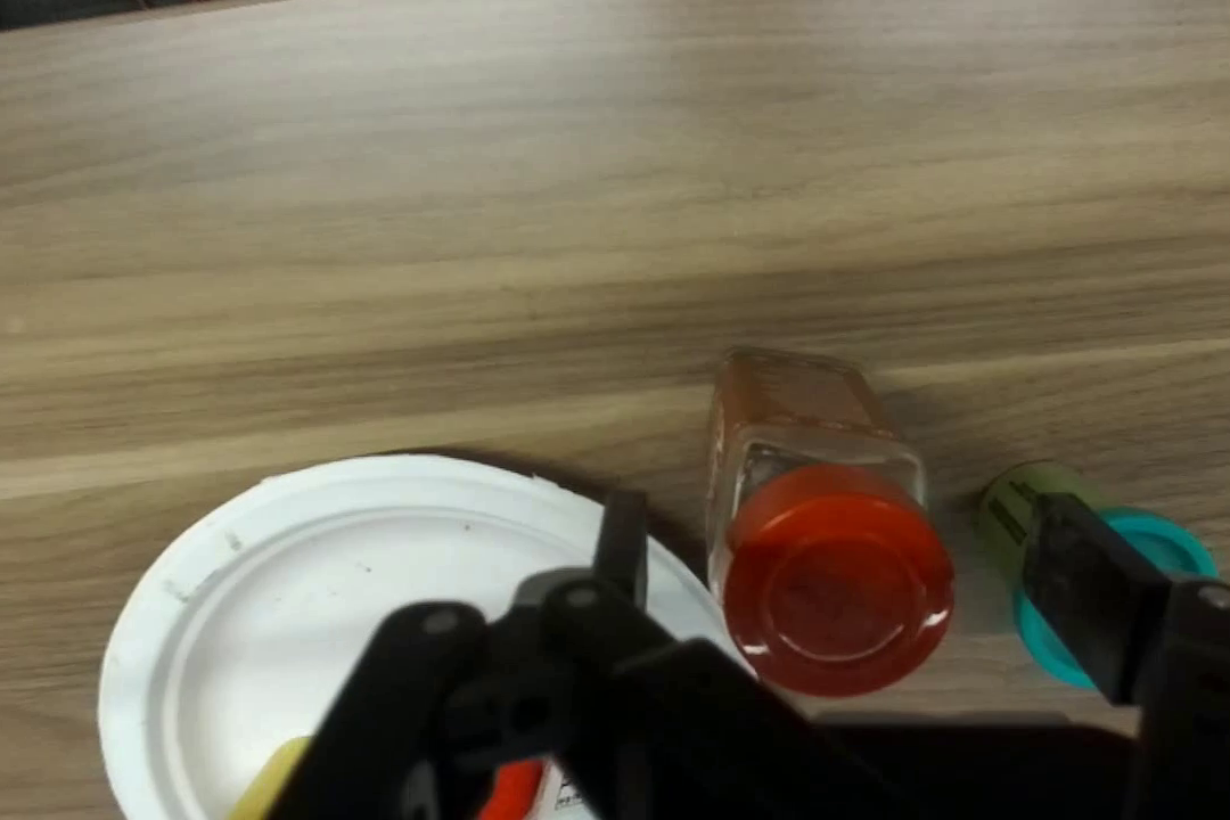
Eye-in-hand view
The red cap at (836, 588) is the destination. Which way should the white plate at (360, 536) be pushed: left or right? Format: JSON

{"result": "right"}

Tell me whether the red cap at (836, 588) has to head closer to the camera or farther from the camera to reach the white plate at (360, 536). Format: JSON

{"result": "farther"}

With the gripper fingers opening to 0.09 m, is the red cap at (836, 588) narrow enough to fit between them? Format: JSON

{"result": true}

